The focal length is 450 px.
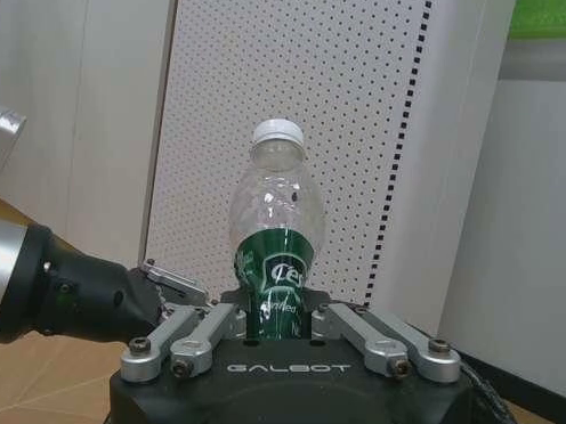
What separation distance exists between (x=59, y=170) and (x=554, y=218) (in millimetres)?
1278

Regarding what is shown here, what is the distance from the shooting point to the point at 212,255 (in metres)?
0.883

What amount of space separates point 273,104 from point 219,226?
25.2 cm

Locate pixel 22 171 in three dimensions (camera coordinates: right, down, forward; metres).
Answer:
(-0.904, -0.140, 1.479)

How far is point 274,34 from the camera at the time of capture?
0.759 meters

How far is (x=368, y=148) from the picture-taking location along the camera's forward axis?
66.7 centimetres

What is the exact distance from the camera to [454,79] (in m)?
0.647

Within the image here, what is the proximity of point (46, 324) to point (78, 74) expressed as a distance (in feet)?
3.776

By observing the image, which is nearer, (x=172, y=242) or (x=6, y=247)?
(x=6, y=247)

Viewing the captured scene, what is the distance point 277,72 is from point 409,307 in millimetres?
439

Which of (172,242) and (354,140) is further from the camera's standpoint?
(172,242)

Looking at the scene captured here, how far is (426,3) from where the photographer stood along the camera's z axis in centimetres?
60.4

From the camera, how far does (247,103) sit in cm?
80.8

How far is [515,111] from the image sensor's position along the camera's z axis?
96.9 cm

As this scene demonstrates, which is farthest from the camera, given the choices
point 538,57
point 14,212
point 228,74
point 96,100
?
point 14,212

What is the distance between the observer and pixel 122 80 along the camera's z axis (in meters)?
1.076

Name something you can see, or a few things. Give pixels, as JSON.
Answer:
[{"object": "clear plastic bottle", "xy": [277, 206]}]

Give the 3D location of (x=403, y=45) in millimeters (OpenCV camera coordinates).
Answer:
(167, -233, 626)
